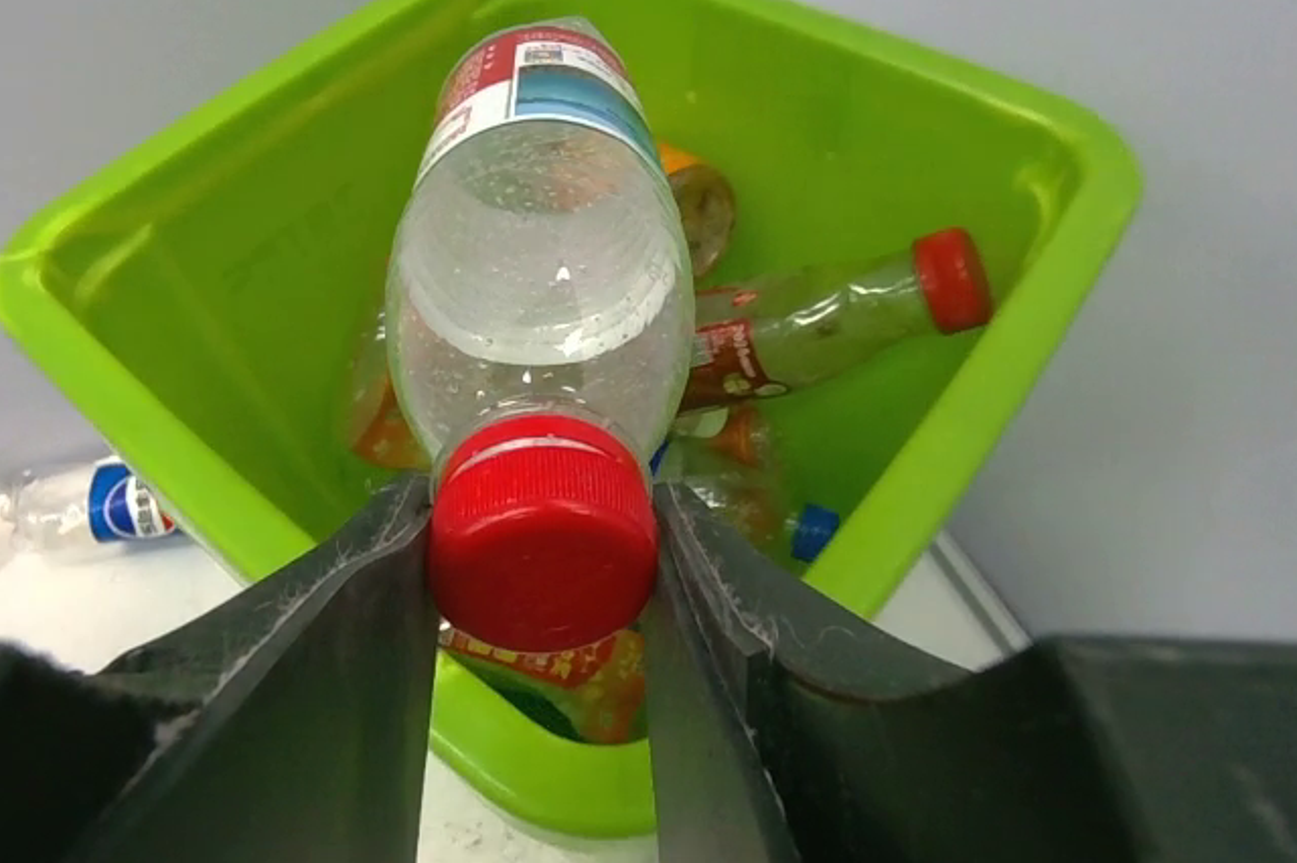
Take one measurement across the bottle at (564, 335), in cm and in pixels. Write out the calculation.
Physical size ≈ 5.6 cm
Edges: (388, 335), (688, 335)
Apparent size = 688 - 388 = 300 px
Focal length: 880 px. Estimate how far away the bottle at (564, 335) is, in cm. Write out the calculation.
Depth = focal length * physical size / apparent size = 880 * 5.6 / 300 = 16.4 cm
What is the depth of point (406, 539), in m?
0.111
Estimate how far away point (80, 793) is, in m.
0.042
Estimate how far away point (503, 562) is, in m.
0.115
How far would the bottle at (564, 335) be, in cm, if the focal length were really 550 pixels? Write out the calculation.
Depth = focal length * physical size / apparent size = 550 * 5.6 / 300 = 10.3 cm
